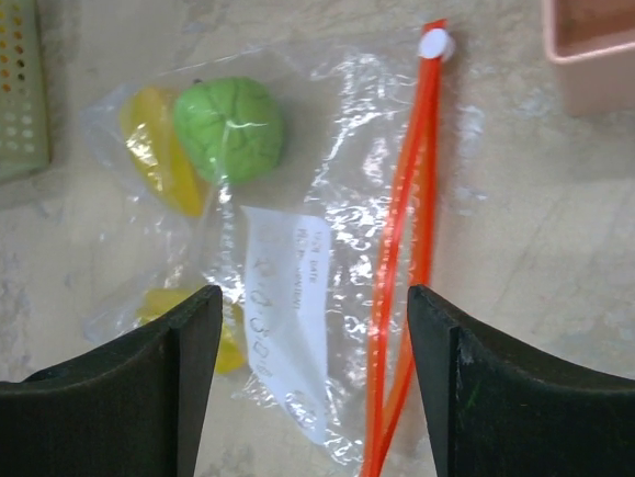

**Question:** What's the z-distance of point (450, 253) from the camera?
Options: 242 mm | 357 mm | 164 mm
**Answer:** 242 mm

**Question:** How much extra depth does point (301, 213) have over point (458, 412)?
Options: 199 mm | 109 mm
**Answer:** 199 mm

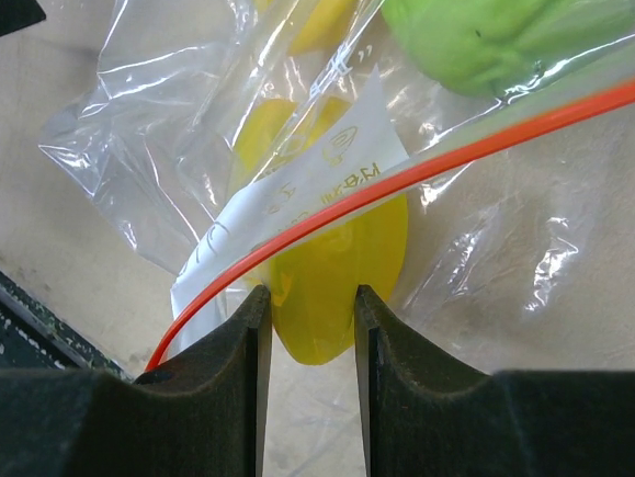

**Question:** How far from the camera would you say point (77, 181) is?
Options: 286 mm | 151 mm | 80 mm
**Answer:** 286 mm

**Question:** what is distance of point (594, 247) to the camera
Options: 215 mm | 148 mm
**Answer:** 148 mm

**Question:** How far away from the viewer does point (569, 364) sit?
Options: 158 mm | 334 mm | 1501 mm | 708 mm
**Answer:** 158 mm

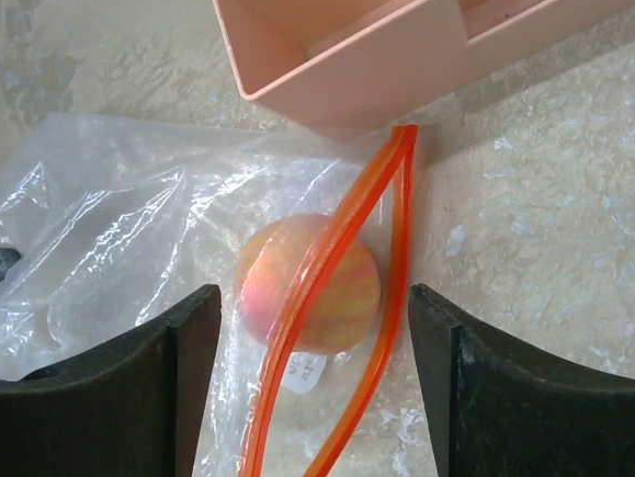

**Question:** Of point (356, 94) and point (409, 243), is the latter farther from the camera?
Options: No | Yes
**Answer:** Yes

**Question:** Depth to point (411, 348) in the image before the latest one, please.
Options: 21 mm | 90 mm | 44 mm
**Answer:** 90 mm

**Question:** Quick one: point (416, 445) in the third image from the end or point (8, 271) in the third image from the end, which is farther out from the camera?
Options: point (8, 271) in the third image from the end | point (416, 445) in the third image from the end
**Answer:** point (8, 271) in the third image from the end

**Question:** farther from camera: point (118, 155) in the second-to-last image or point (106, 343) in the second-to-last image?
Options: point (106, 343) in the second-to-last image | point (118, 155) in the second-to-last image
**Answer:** point (106, 343) in the second-to-last image

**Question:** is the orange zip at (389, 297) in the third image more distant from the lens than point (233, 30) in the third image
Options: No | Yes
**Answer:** Yes

